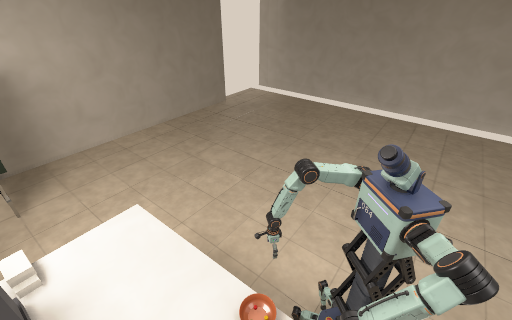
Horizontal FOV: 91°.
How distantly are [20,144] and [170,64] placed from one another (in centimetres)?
280.4

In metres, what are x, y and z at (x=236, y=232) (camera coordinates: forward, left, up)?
(2.762, 0.214, -0.795)

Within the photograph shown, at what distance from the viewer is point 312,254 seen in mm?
2522

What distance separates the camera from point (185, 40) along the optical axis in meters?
5.202

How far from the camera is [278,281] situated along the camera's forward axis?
7.446 ft

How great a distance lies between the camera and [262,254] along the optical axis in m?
2.518

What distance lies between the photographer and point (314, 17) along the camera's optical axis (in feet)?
20.423

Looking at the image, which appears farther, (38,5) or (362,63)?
(362,63)

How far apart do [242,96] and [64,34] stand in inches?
163.41

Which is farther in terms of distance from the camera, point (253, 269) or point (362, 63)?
point (362, 63)

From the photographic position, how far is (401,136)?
4.880m

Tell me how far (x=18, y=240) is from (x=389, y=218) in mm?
3499

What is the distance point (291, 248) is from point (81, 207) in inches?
101.40

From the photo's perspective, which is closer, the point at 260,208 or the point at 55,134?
the point at 260,208

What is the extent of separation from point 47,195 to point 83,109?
154.0 centimetres

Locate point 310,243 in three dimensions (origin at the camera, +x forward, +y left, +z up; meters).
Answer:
(2.640, -0.571, -0.875)

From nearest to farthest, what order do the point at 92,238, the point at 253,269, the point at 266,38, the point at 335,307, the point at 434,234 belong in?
the point at 434,234 < the point at 92,238 < the point at 335,307 < the point at 253,269 < the point at 266,38

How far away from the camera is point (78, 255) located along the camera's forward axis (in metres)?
1.546

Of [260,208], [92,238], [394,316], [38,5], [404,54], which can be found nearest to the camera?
[394,316]

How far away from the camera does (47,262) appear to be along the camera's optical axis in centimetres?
150.2

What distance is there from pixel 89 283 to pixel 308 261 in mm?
1807

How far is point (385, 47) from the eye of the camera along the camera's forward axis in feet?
18.287

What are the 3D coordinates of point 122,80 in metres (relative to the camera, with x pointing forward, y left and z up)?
(4.461, 2.364, 1.408)
